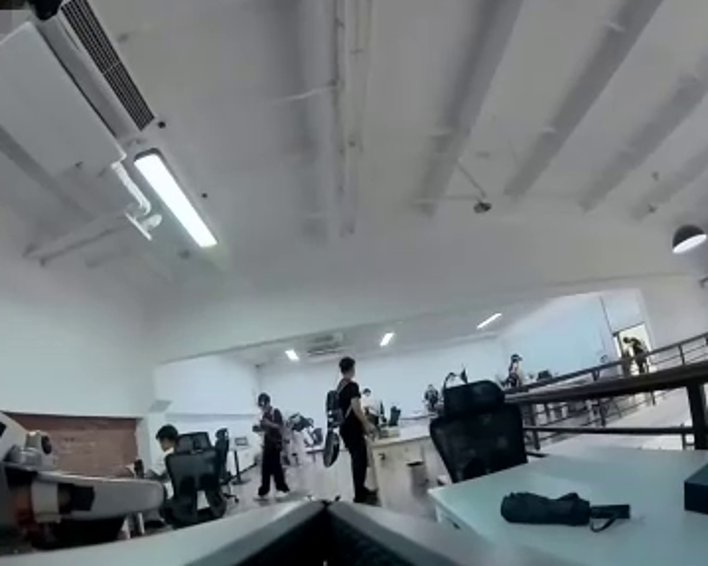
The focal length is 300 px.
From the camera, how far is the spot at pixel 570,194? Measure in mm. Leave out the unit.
4359

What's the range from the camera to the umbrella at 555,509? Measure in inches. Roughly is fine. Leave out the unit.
20

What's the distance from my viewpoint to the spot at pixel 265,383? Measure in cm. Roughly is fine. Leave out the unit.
513

